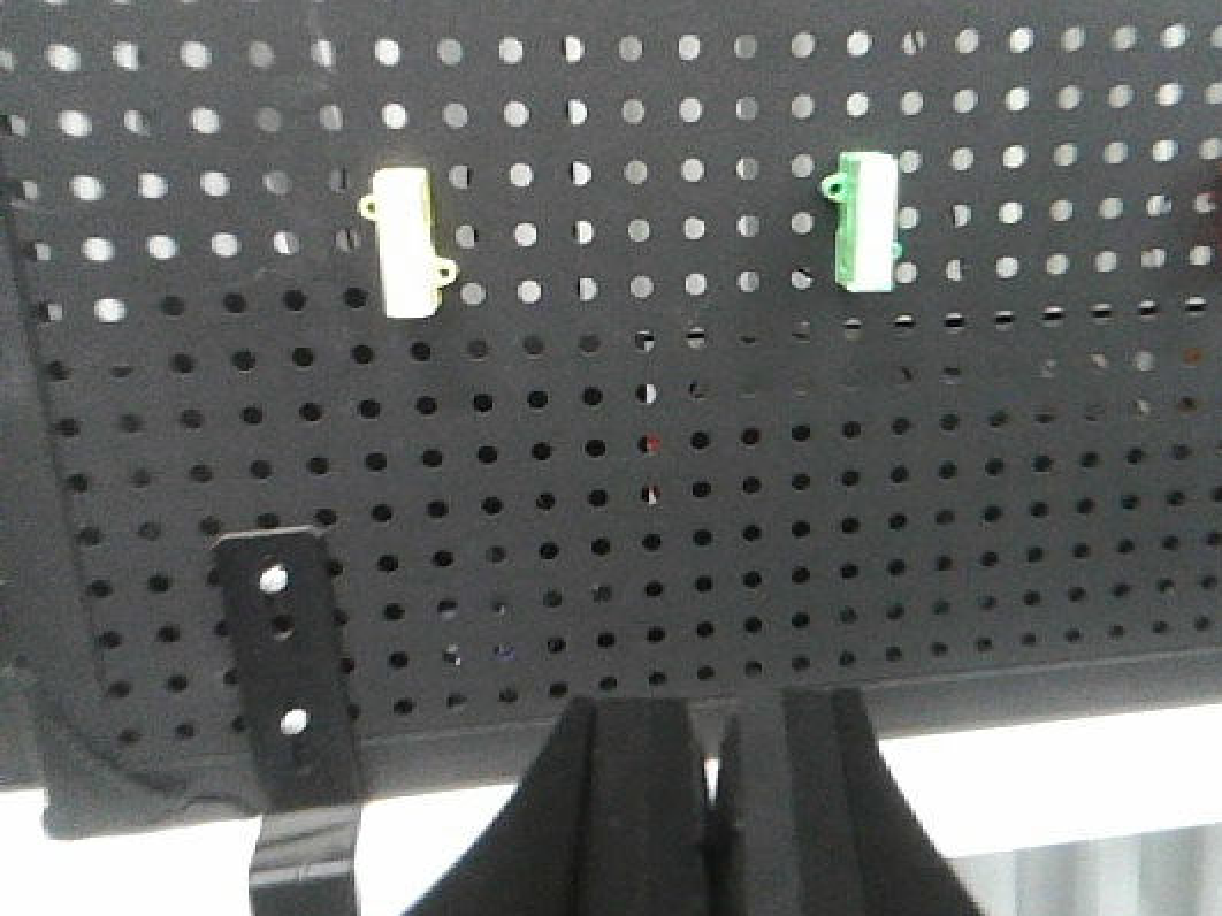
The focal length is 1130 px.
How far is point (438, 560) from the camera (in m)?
0.350
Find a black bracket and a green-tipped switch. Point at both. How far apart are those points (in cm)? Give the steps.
Black bracket: at (272, 571), depth ≈ 33.6 cm
Green-tipped switch: at (861, 187), depth ≈ 31.5 cm
Offset in the image plane ≈ 20.2 cm
Depth offset = 33.6 − 31.5 = 2.1 cm
Straight-line distance = √(offset in the image plane² + depth offset²) = √(20.2² + 2.1²) = 20.3 cm
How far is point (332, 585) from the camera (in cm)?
34.3
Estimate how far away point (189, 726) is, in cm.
35.0
